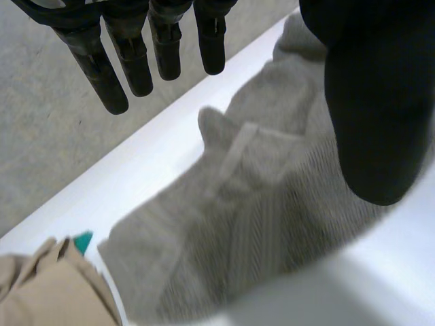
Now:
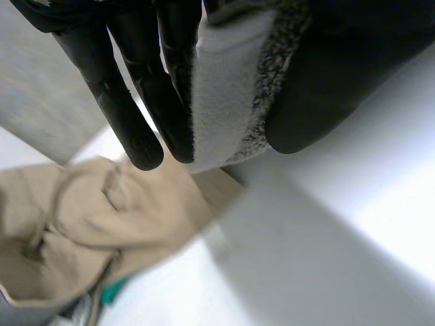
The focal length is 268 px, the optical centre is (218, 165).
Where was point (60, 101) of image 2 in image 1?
out of view
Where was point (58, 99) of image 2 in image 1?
out of view
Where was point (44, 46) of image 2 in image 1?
out of view
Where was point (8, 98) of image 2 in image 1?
out of view
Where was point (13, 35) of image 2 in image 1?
out of view
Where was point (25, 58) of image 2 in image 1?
out of view
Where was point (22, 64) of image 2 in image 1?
out of view
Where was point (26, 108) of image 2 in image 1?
out of view
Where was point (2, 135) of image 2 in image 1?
out of view
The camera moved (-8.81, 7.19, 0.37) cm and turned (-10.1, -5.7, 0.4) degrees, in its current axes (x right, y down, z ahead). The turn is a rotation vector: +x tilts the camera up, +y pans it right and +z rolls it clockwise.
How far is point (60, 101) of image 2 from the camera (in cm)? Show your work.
Same point in image 1: out of view, so can't triangulate
Depth ≈ 63.2 cm
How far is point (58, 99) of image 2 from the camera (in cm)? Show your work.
Same point in image 1: out of view, so can't triangulate
Depth ≈ 62.8 cm
